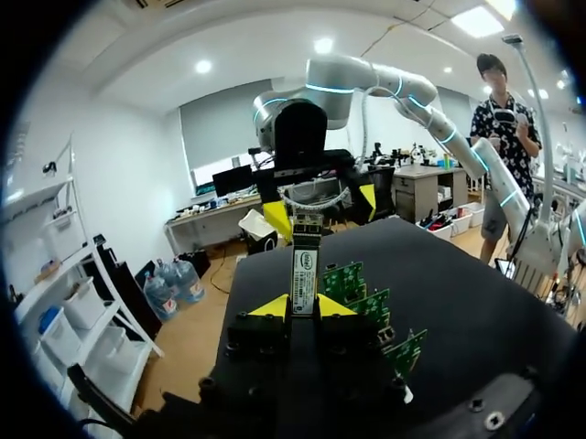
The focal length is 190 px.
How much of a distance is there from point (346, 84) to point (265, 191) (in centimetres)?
27.3

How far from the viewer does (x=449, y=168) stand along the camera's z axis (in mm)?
1799

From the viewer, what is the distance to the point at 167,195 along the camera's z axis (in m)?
2.399

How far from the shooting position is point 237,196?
8.669 feet

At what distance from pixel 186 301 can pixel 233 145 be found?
7.883 ft

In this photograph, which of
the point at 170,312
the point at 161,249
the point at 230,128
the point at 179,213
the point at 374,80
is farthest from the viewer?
the point at 230,128

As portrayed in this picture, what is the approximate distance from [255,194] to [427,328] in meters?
2.506

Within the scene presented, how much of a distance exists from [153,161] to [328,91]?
9.569ft

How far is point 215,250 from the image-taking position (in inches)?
116.73

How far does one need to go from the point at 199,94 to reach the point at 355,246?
3252mm

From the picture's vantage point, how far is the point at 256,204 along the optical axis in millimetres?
2855

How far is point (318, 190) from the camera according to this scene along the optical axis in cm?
291.5

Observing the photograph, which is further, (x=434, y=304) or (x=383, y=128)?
(x=383, y=128)

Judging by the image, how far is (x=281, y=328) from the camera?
0.073 m

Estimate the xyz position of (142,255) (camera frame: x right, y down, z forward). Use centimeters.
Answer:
(-187.2, 37.7, 166.6)

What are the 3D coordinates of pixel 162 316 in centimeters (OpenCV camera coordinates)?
(-137.6, 92.3, 136.6)

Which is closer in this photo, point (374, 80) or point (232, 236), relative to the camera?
point (374, 80)

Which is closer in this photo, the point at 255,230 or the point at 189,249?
the point at 255,230

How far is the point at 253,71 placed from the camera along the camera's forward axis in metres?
2.073

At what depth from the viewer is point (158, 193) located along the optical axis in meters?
2.191

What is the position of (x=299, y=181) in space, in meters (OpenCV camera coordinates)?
(-0.003, -0.056, 0.251)

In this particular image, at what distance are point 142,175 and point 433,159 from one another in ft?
14.127

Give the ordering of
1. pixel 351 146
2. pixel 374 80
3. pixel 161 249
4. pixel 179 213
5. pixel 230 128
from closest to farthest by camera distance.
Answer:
pixel 374 80 → pixel 161 249 → pixel 179 213 → pixel 230 128 → pixel 351 146
